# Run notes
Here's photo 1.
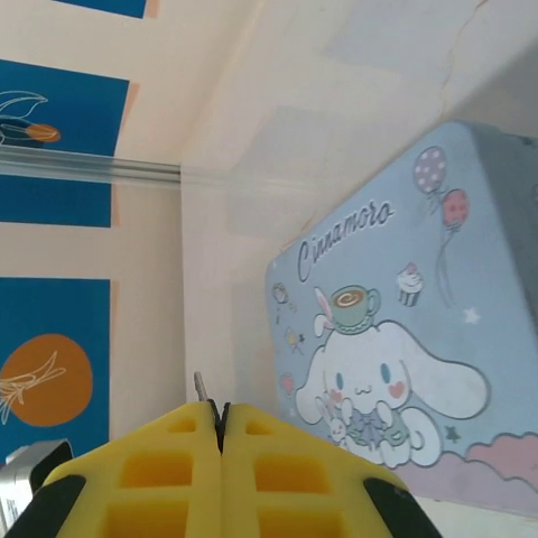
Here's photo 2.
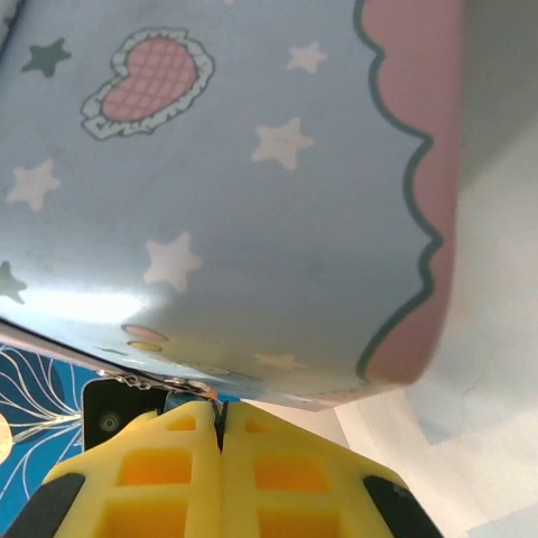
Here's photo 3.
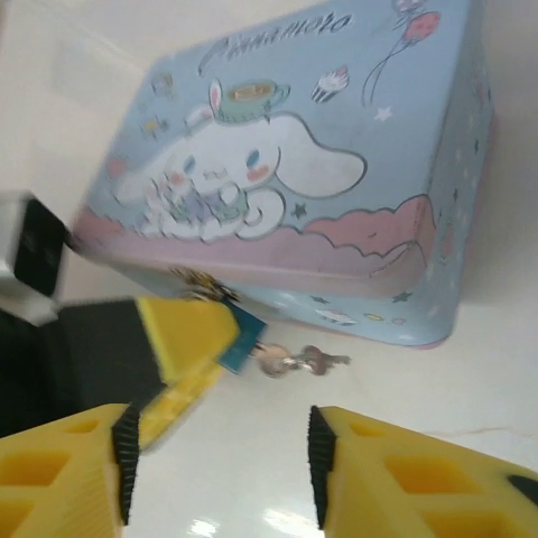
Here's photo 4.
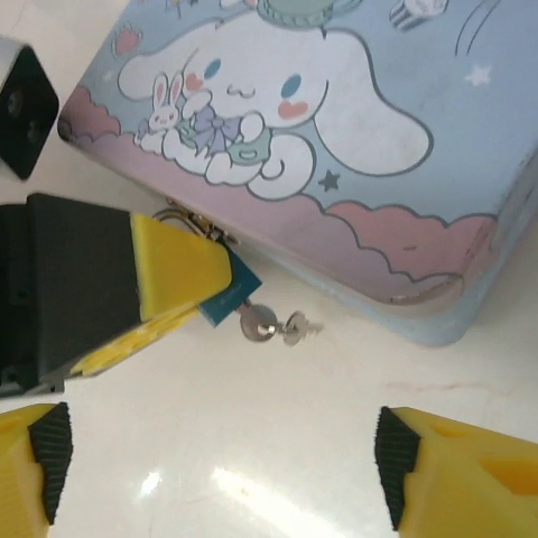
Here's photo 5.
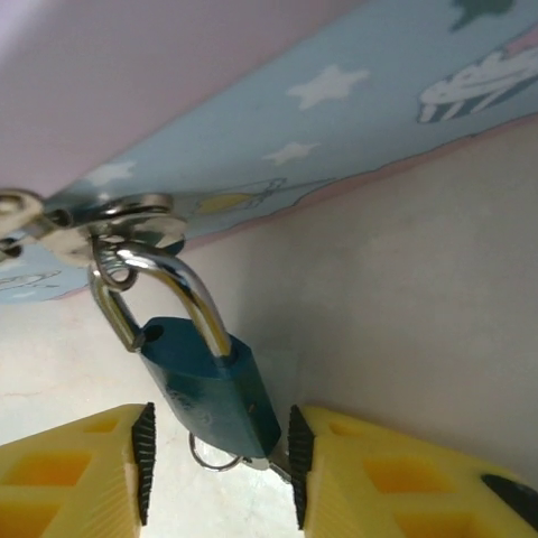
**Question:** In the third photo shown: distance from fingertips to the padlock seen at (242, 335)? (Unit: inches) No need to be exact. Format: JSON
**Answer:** {"result_in": 3}

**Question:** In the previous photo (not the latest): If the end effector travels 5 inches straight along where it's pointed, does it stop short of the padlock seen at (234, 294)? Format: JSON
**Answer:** {"result": false}

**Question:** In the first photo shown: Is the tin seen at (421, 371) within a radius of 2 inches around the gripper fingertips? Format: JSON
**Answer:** {"result": false}

